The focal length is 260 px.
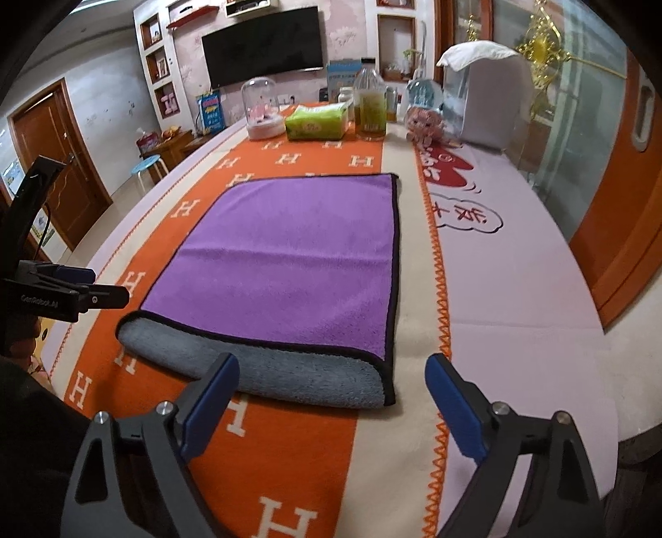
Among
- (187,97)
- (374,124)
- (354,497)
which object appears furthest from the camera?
(187,97)

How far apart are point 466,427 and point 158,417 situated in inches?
4.11

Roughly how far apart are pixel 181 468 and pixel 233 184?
0.466 metres

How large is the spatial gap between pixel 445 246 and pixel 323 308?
16.9cm

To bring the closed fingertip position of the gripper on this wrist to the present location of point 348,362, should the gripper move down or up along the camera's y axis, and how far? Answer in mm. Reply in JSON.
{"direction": "down", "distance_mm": 25}

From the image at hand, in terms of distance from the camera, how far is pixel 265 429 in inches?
6.80

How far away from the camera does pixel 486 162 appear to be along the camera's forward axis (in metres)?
0.449

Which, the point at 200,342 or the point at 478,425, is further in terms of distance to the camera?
the point at 200,342

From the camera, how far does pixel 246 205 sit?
358 millimetres

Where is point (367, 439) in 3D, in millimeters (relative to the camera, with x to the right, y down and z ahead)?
(27, 117, 165)

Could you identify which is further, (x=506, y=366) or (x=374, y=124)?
(x=374, y=124)

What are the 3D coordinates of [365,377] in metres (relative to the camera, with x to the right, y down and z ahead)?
(0.026, 0.070, 0.181)

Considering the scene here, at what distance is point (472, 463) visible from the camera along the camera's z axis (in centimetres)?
13.9

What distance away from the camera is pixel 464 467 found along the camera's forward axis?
0.138 meters

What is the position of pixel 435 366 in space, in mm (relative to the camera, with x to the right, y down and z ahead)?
(46, 37, 103)

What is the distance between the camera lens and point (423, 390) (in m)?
0.185

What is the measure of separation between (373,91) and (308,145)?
19.3cm

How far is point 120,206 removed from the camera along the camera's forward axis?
215.3cm

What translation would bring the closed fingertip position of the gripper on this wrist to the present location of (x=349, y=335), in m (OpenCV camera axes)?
(0.014, 0.007, 0.086)

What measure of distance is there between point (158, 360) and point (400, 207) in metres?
0.351

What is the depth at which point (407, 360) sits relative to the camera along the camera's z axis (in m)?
0.203

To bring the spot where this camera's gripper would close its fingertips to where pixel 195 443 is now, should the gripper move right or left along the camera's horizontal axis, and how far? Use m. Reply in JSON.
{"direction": "left", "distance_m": 0.045}

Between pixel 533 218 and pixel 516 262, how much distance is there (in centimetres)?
14.8

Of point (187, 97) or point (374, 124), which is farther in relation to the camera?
point (187, 97)

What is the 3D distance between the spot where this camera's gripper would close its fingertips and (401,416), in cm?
9.6

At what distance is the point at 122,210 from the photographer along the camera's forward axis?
2065 mm

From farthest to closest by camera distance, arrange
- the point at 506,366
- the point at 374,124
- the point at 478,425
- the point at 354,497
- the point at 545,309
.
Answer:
the point at 374,124 > the point at 545,309 > the point at 506,366 > the point at 354,497 > the point at 478,425
